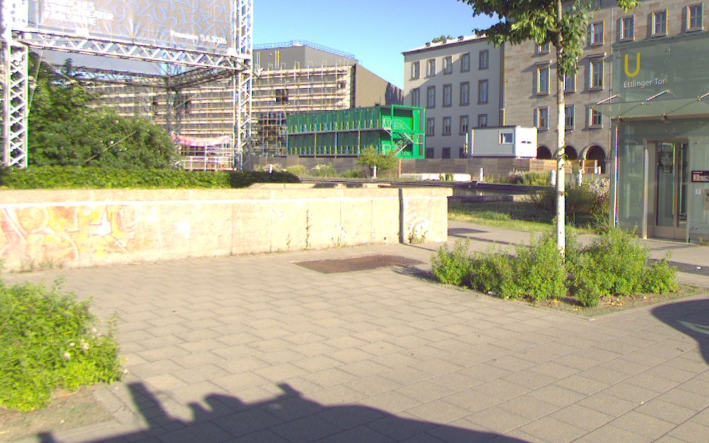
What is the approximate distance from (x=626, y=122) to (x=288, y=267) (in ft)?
30.6

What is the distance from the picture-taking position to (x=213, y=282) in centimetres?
771

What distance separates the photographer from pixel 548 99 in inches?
2791

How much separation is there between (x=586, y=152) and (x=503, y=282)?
64.3 metres

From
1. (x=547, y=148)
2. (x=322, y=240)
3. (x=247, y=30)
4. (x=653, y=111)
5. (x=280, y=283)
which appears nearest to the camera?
(x=280, y=283)

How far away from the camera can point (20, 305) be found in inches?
253

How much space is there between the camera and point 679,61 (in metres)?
13.1

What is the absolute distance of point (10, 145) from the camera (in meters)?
14.2

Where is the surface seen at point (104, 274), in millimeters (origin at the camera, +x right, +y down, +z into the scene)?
(-2816, 569, 8111)

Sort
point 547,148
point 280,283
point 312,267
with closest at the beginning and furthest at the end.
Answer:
point 280,283 → point 312,267 → point 547,148

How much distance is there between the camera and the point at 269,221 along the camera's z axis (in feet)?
33.2

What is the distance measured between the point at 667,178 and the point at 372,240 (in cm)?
776

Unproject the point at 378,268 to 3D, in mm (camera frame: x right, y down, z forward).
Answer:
(331, 579, 8726)

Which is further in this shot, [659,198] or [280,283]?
[659,198]

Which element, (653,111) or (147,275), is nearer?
(147,275)

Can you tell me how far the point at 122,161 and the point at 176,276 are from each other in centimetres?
826

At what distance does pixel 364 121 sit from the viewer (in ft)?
258

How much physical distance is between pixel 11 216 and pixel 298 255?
11.4ft

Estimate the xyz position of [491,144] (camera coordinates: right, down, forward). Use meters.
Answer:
(13.44, -7.19, 63.41)

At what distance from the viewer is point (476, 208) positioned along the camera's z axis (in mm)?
19061

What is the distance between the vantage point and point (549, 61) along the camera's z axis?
2768 inches

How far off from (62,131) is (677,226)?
1396 cm
